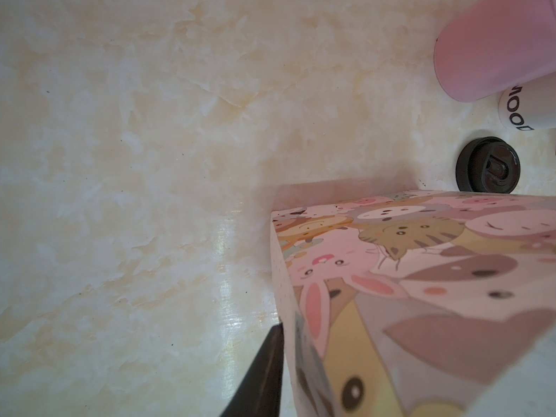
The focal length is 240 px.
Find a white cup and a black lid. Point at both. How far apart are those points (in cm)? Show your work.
White cup: pixel (521, 109), depth ≈ 32.0 cm
Black lid: pixel (488, 163), depth ≈ 32.7 cm
Offset in the image plane ≈ 7.8 cm
Depth offset = 32.7 − 32.0 = 0.7 cm
Straight-line distance = √(offset in the image plane² + depth offset²) = √(7.8² + 0.7²) = 7.8 cm
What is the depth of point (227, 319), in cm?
29.1
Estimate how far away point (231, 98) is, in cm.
27.5
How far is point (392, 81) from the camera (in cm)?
31.6
